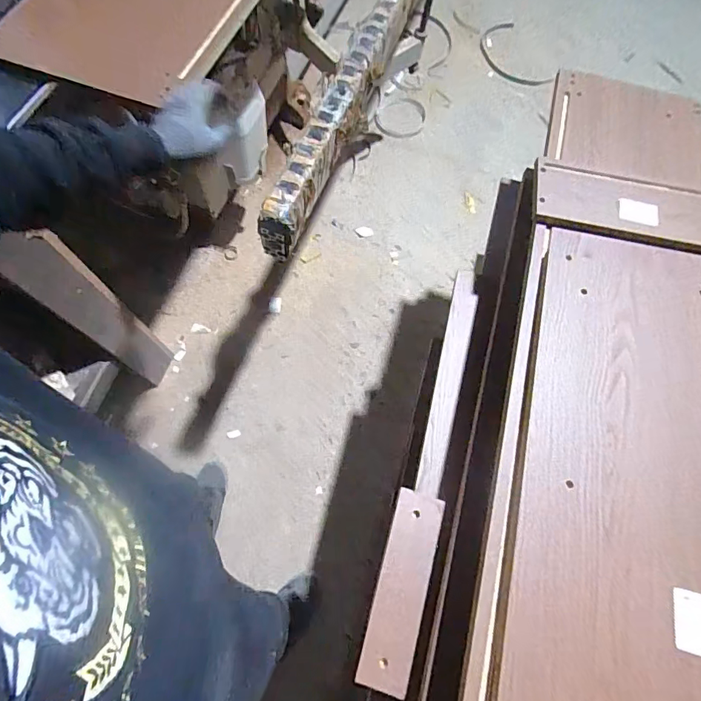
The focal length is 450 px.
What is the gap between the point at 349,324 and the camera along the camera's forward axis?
1.634m

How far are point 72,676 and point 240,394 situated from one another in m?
1.324

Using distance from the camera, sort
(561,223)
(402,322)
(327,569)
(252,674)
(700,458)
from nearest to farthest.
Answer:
1. (252,674)
2. (700,458)
3. (561,223)
4. (327,569)
5. (402,322)

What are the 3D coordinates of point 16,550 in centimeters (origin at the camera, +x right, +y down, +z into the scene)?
(-17.1, 10.1, 23.0)

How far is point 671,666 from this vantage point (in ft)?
1.732

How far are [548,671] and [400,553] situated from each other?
0.234 m

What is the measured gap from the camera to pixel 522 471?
1.977ft

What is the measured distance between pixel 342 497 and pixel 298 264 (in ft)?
2.718

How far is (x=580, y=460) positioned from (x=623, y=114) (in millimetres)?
682

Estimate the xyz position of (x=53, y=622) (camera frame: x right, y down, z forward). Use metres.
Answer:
(-0.144, 0.130, 0.221)

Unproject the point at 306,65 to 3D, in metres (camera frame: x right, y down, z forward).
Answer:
(-0.168, -1.080, 1.595)

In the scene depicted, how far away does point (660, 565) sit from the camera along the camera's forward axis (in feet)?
1.871

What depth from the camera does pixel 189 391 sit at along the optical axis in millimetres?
1508

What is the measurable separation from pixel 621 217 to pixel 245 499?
4.078 ft

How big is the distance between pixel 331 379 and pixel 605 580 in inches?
41.77

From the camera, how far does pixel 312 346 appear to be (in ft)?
5.234

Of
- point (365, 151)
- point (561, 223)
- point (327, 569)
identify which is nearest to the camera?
point (561, 223)

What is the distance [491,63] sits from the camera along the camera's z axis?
1967 mm

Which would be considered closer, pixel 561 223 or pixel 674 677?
pixel 674 677

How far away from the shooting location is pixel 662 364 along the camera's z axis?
66.2cm

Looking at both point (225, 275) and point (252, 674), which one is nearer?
point (252, 674)

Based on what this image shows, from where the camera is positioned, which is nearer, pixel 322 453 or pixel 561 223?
pixel 561 223

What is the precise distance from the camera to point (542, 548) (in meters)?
0.571
